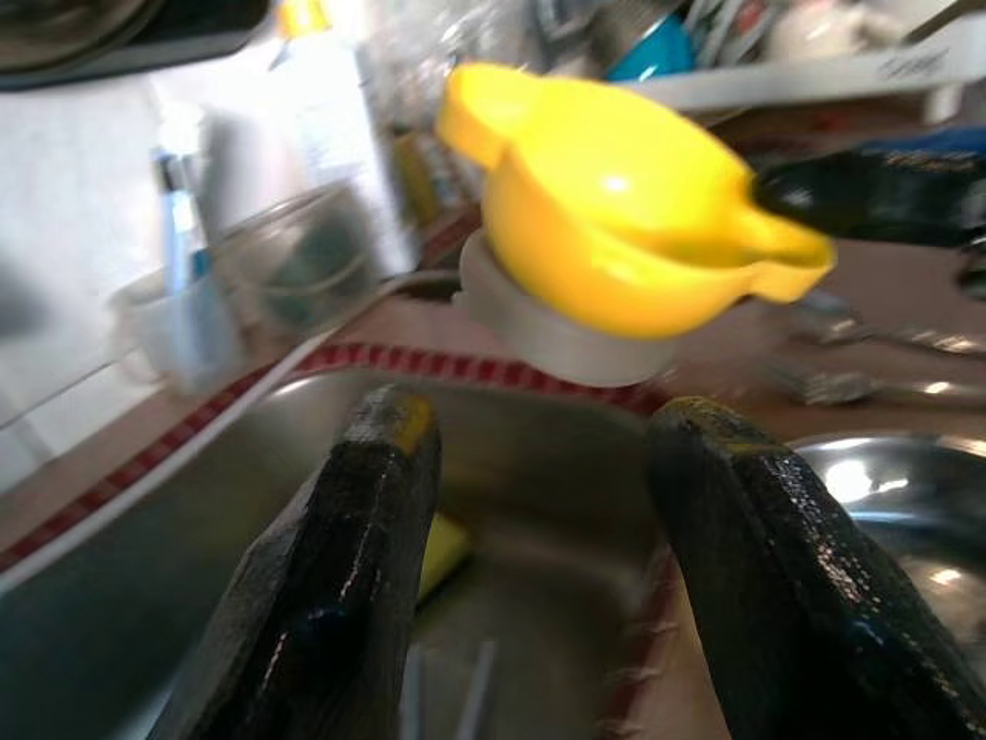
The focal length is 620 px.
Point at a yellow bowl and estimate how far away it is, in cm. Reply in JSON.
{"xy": [615, 208], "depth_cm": 28.7}
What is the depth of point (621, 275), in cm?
20.8
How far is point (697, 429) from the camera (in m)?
0.088
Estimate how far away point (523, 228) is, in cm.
22.8
